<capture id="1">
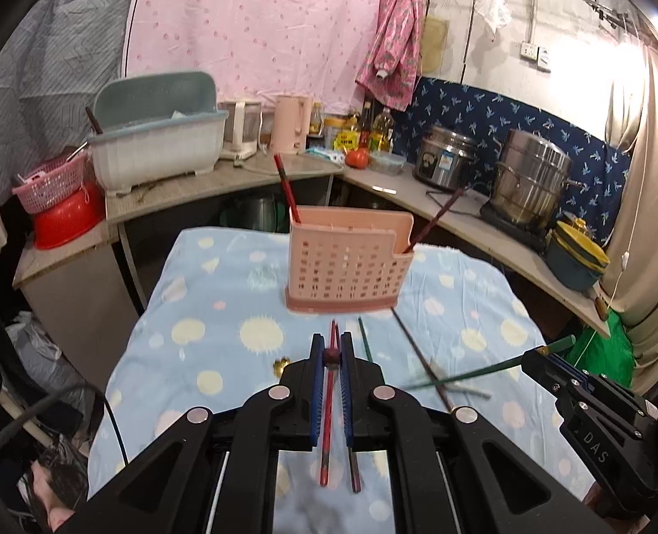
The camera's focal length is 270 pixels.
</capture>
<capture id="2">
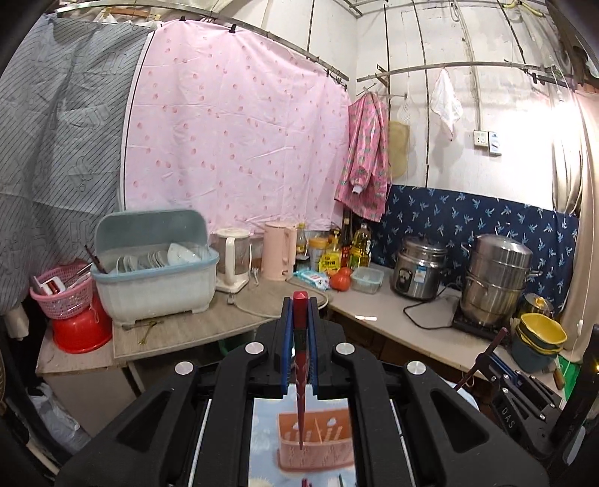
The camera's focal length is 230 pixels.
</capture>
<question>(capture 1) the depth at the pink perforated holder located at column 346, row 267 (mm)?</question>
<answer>366</answer>
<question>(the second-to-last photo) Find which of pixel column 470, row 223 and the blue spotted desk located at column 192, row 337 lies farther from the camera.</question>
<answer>pixel column 470, row 223</answer>
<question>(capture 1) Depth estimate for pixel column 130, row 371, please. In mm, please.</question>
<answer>254</answer>
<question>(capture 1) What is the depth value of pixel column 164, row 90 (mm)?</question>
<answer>562</answer>
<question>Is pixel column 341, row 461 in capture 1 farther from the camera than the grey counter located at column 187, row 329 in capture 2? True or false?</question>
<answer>False</answer>
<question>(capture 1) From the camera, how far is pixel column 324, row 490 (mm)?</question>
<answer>197</answer>
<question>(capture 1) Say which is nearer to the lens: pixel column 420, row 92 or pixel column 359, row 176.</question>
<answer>pixel column 359, row 176</answer>
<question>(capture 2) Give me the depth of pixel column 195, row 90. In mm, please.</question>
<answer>658</answer>
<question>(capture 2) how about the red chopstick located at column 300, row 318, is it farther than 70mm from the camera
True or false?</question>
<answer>True</answer>
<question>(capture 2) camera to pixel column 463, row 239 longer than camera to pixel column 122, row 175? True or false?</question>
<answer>True</answer>
